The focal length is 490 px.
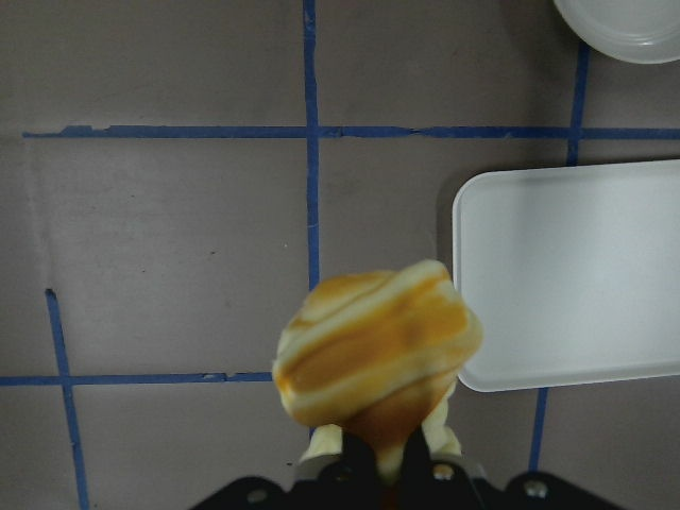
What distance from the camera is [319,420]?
0.126 m

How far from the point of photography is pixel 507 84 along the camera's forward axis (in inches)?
16.94

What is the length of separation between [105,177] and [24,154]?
0.069 meters

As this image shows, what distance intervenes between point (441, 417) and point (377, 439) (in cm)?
1.8

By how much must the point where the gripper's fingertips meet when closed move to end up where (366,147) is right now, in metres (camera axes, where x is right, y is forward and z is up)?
(0.009, 0.278, 0.153)

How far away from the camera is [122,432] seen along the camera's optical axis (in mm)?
502

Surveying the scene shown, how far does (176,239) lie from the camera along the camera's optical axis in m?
0.452

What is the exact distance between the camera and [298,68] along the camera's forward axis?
419 millimetres

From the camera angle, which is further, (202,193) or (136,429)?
(136,429)

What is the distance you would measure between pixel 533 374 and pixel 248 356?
289mm

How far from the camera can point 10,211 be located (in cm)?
43.7

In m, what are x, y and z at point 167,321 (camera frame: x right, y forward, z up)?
(-0.167, 0.472, -0.063)

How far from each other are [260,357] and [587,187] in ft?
1.141

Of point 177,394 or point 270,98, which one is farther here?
point 177,394

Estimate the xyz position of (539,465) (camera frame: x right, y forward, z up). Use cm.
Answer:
(21.4, 53.6, -22.9)

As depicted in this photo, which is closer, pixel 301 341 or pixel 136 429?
pixel 301 341

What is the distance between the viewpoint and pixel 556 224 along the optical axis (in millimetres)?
463

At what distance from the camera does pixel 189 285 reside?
464 mm

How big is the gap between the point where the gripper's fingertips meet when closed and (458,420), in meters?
0.389

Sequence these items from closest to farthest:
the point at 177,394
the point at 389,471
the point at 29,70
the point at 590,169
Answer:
the point at 389,471, the point at 29,70, the point at 590,169, the point at 177,394

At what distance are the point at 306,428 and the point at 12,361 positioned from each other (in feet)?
0.966

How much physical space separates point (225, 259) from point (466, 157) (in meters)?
0.239

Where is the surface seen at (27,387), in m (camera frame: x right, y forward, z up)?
(-0.310, 0.484, -0.130)

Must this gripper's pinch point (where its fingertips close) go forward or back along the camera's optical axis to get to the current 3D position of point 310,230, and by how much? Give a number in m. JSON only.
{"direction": "forward", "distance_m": 0.296}

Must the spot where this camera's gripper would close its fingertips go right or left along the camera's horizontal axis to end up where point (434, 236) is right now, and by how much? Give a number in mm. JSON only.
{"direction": "right", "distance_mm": 74}

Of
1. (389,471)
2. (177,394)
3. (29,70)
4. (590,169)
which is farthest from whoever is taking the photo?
(177,394)

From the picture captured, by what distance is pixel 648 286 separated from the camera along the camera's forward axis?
1.585ft
